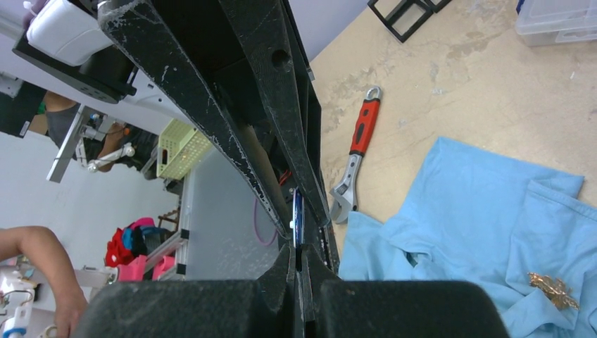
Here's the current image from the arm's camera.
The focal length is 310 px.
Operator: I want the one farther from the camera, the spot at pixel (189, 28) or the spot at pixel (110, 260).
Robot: The spot at pixel (110, 260).
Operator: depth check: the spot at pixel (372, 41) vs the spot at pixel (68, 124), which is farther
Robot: The spot at pixel (68, 124).
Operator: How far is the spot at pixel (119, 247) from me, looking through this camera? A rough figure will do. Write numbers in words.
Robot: One hundred twenty-seven centimetres.
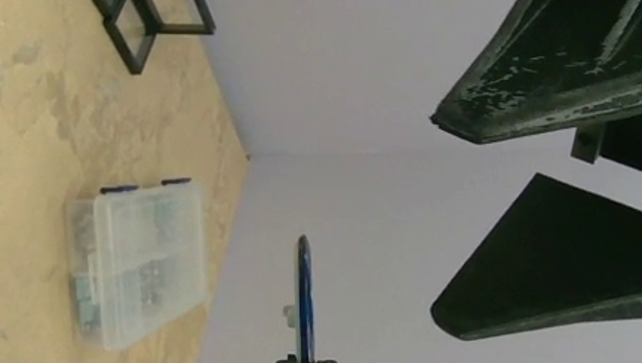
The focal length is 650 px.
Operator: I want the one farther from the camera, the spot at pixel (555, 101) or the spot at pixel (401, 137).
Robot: The spot at pixel (401, 137).
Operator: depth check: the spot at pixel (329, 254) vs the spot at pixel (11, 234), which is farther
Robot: The spot at pixel (329, 254).
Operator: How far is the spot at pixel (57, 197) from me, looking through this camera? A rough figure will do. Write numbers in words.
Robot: Fifty-four centimetres.
